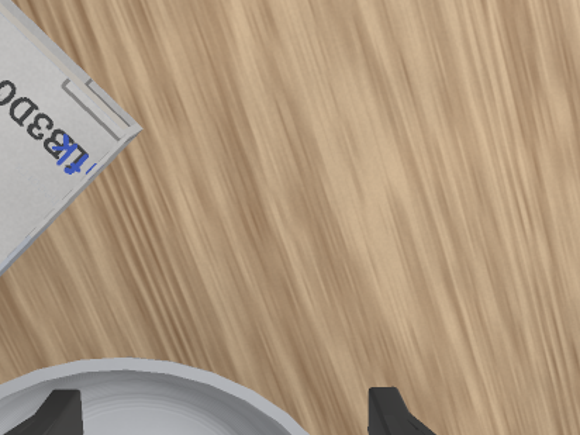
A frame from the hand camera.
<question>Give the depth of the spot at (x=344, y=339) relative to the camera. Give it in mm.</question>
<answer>About 156 millimeters from the camera.</answer>
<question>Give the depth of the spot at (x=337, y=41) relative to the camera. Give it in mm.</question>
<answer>About 137 millimeters from the camera.</answer>
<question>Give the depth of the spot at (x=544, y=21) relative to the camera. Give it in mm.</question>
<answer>About 142 millimeters from the camera.</answer>
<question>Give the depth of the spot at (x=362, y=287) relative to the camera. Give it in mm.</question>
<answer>About 153 millimeters from the camera.</answer>
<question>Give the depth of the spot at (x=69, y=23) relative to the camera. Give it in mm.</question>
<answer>About 130 millimeters from the camera.</answer>
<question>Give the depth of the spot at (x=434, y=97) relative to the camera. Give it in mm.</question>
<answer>About 143 millimeters from the camera.</answer>
